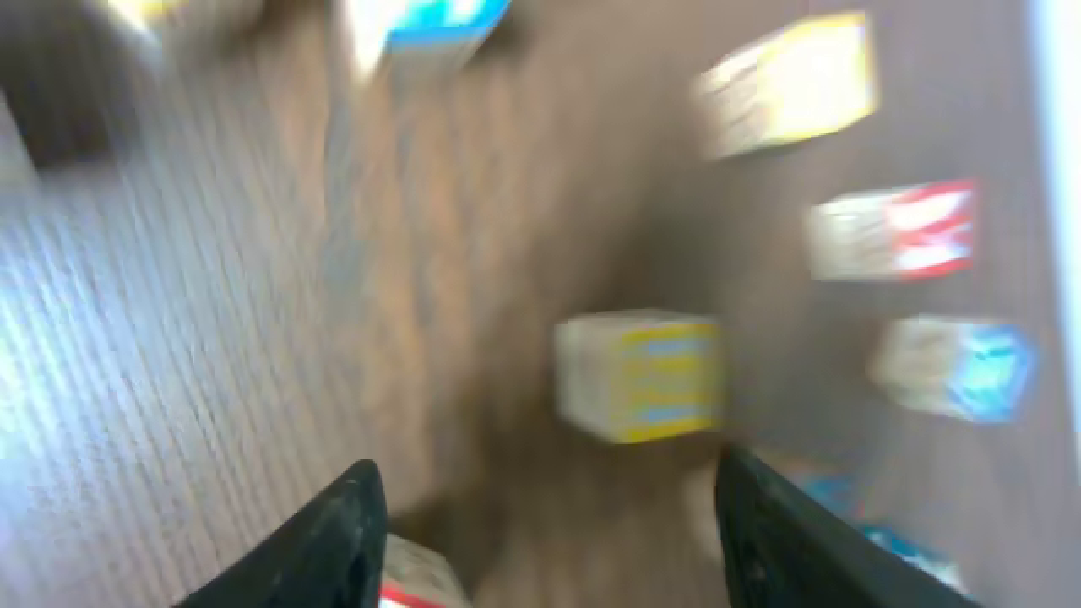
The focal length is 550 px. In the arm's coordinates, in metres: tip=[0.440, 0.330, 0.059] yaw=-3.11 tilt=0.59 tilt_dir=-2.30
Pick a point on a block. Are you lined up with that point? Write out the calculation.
Block: at (951, 365)
Where the gripper would land: (442, 423)
Gap right in the image: about 0.187 m
Gap up in the image: about 0.010 m
Image right, in the arm's axes = (cos(yaw), sin(yaw)) = (cos(-3.11), sin(-3.11)) = (-1.000, -0.032)
Image up, in the arm's axes = (-sin(yaw), cos(yaw)) = (0.032, -1.000)
Move = gap right * image right + gap up * image up = 0.187 * (-1.000, -0.032) + 0.010 * (0.032, -1.000) = (-0.187, -0.016) m
New position = tip + move = (0.440, 0.330) + (-0.187, -0.016) = (0.253, 0.314) m
Length of the move = sqrt((-0.187)^2 + (-0.016)^2) = 0.188 m
Lined up (within 0.02 m)? 0.188 >= 0.02, so no
